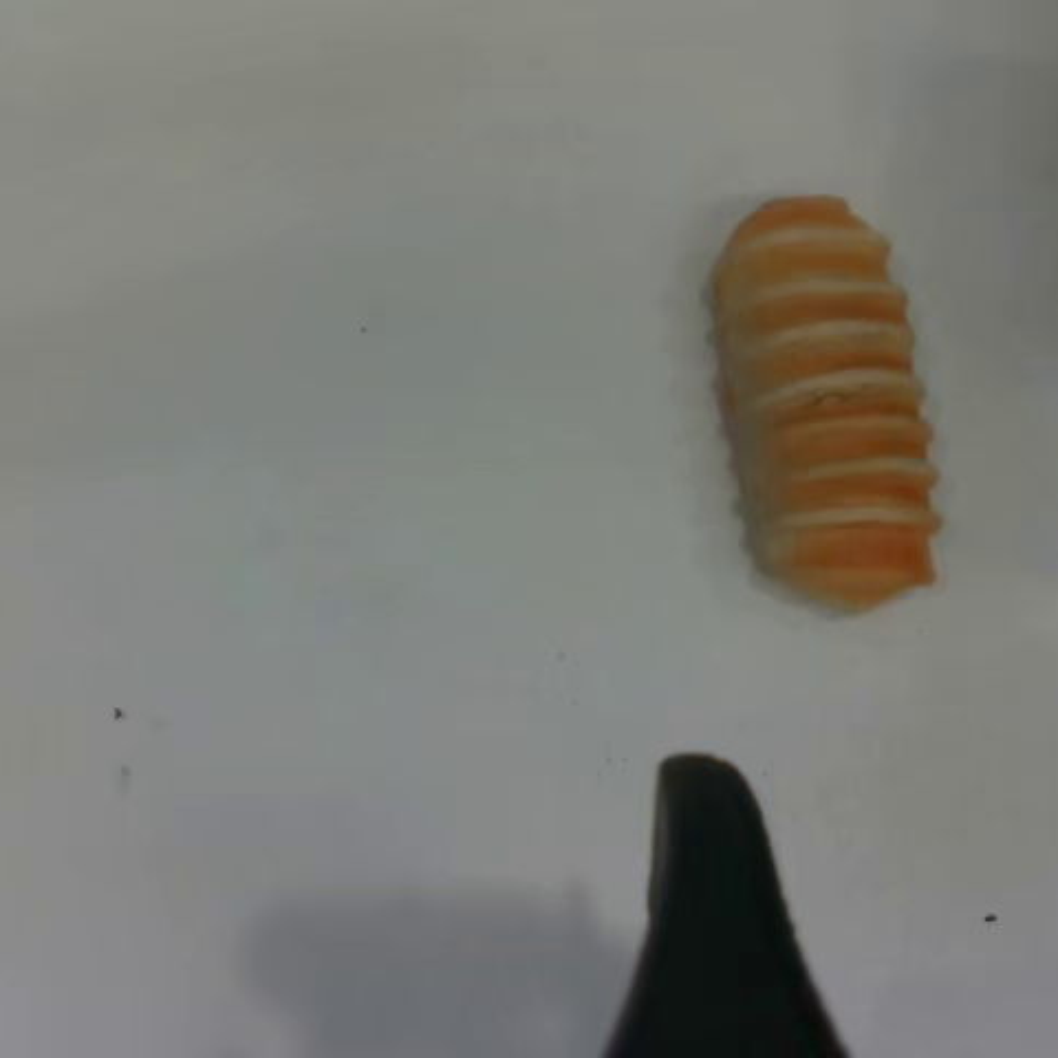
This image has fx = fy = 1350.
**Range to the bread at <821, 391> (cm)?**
Maybe 42.8 centimetres.

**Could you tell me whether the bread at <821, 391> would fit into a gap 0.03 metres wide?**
No.

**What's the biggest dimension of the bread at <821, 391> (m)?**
around 0.137 metres

